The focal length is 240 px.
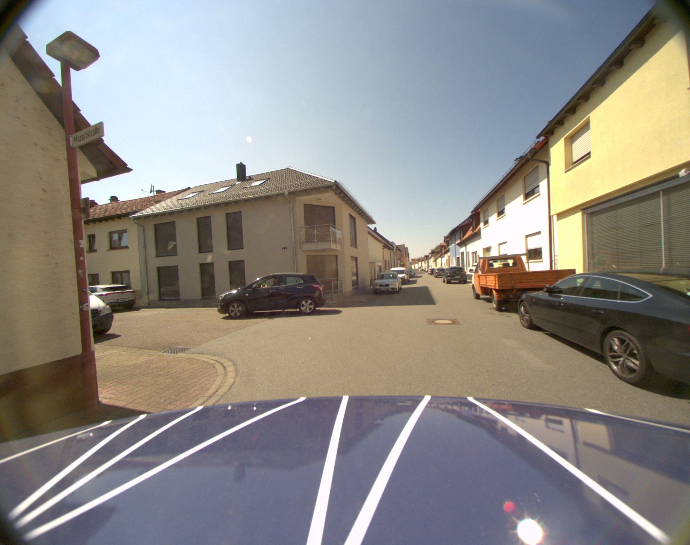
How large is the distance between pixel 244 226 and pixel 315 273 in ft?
16.3

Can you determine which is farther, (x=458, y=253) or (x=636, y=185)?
(x=458, y=253)

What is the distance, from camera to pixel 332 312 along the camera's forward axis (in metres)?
10.6

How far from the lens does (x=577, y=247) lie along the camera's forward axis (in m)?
8.39

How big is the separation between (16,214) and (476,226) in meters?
25.2

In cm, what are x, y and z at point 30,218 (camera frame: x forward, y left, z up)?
(279, 363, 66)

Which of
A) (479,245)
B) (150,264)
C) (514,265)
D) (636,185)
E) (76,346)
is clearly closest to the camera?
(76,346)

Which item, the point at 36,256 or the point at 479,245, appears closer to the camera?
the point at 36,256

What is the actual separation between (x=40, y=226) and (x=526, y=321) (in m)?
8.59

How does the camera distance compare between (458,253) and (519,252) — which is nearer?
(519,252)

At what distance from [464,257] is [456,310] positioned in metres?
24.5

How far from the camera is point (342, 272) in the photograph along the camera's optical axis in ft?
47.6

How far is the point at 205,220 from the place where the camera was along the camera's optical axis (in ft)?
48.9

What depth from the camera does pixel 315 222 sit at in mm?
13648

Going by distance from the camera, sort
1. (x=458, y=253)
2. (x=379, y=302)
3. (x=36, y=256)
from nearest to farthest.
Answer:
(x=36, y=256)
(x=379, y=302)
(x=458, y=253)

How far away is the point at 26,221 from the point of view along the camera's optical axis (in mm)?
2770

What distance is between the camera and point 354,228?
57.2ft

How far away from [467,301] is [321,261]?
7841mm

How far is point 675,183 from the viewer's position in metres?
5.14

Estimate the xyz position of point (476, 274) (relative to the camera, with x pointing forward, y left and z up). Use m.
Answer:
(11.09, -5.96, 0.02)

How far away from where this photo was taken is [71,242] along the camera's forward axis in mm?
2833

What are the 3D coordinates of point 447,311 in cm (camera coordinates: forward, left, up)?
(896, -376, -135)

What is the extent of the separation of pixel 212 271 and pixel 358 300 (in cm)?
921
